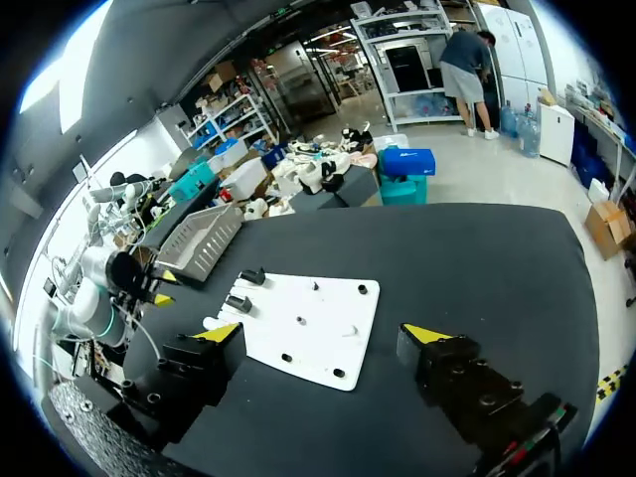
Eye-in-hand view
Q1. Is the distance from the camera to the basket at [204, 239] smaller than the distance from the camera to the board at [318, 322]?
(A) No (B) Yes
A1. (A) No

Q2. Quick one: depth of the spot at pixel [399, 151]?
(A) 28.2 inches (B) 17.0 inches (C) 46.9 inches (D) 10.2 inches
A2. (C) 46.9 inches

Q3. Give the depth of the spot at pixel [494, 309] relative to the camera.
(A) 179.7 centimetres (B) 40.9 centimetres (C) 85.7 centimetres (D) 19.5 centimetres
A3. (D) 19.5 centimetres

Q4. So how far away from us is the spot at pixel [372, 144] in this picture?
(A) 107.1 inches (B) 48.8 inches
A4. (B) 48.8 inches

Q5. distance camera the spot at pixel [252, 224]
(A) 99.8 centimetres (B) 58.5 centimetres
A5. (B) 58.5 centimetres

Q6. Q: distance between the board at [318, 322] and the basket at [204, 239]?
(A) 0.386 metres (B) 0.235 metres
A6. (A) 0.386 metres

